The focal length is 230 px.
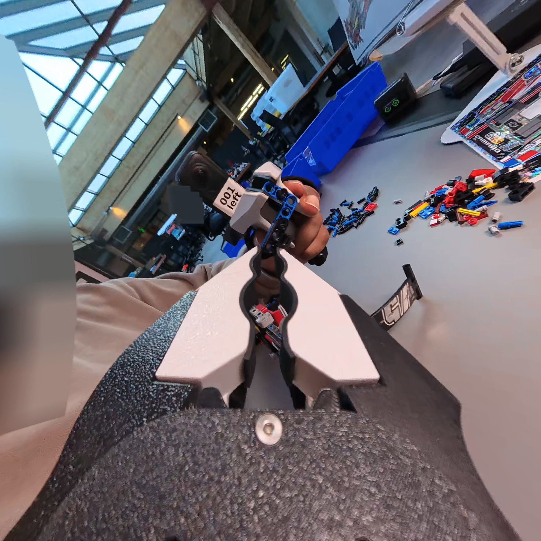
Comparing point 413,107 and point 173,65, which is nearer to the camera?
point 413,107

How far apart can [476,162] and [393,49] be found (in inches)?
7.79

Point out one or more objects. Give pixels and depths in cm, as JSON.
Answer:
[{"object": "half-built car chassis", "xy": [265, 317], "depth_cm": 24.0}, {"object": "sticker sheet", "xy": [503, 128], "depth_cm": 27.6}, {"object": "blue T-shaped Technic beam", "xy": [282, 210], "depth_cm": 14.5}, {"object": "black curved panel", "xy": [398, 298], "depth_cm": 21.3}]

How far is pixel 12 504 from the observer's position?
6.59 inches

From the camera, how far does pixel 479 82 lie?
37.8 cm

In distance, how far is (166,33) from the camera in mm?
3935

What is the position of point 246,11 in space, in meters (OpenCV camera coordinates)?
(-0.524, -5.558, 4.880)

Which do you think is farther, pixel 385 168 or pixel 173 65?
pixel 173 65

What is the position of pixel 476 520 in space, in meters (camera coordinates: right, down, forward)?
(0.035, 0.043, 0.039)

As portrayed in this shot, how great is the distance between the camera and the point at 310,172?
0.627 meters

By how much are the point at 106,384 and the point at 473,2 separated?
52.59 inches

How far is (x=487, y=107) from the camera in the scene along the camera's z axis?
0.315 m

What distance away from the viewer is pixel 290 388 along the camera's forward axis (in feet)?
0.945

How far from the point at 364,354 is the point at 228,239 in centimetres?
17.5

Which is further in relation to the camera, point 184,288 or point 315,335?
point 184,288

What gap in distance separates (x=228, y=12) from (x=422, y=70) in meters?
6.229

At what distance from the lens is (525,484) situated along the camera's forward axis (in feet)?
0.418

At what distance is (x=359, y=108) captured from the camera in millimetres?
616
